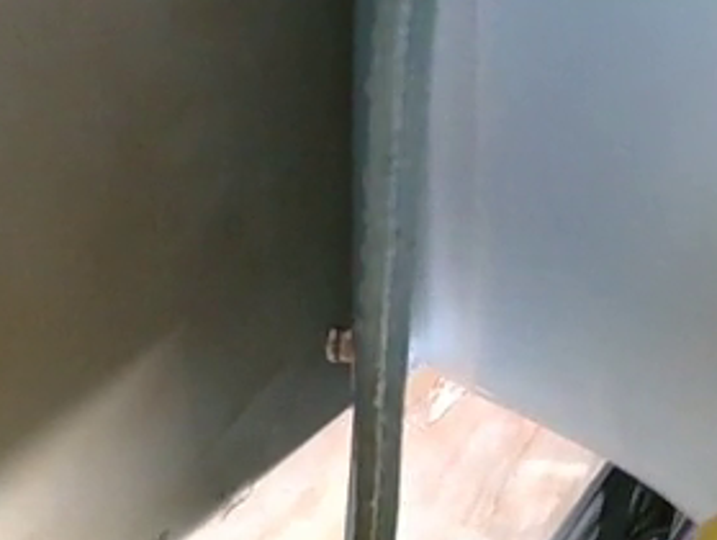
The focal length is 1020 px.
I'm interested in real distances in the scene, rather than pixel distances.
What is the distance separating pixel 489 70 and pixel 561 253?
25 millimetres

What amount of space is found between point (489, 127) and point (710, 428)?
0.047 m

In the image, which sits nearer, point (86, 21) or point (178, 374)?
point (86, 21)

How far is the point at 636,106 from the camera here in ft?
0.364

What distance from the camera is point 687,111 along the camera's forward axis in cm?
10.8

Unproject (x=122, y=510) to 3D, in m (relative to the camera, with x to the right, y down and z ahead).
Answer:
(-0.028, 0.028, 0.119)

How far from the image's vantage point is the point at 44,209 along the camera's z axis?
9.5cm

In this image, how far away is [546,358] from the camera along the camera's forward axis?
0.453ft

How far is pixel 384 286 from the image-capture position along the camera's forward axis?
3.06 inches

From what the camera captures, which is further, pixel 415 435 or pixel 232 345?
pixel 415 435

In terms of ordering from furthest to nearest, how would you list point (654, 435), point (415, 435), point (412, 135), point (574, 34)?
point (415, 435) → point (654, 435) → point (574, 34) → point (412, 135)

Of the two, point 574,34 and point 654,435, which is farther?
point 654,435

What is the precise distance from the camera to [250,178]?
0.120 meters

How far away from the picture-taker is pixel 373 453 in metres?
0.084

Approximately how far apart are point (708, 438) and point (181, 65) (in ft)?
0.261

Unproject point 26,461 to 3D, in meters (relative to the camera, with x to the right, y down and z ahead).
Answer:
(-0.034, 0.019, 0.103)

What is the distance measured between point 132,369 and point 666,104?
0.065m

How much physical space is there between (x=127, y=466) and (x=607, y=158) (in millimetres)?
66

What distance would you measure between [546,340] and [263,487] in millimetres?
45

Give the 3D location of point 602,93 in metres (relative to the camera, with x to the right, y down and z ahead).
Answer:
(0.027, -0.020, 0.113)

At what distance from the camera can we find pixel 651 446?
0.136 m

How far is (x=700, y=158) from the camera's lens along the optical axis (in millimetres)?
109

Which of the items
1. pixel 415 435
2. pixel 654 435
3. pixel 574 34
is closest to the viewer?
pixel 574 34
